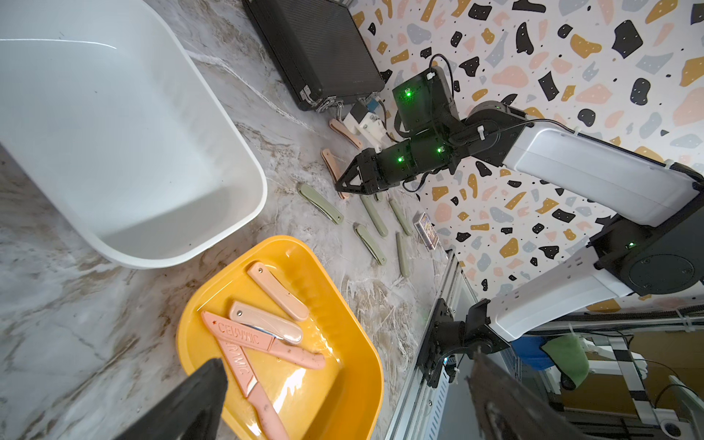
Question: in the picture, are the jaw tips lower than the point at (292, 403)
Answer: No.

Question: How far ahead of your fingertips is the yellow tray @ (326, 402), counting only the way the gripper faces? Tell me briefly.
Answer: 0.129 metres more.

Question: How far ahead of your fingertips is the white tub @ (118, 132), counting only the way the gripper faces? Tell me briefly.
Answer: 0.200 metres more.

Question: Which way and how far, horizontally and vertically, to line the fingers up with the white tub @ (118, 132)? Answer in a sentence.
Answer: Go 0.230 metres left and 0.058 metres up.

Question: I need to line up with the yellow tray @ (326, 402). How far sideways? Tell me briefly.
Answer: Estimate: 0.028 metres left.

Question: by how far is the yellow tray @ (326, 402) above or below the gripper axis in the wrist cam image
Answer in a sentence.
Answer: I'd say 0.244 metres down.

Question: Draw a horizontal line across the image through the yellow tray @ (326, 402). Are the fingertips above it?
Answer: Yes.

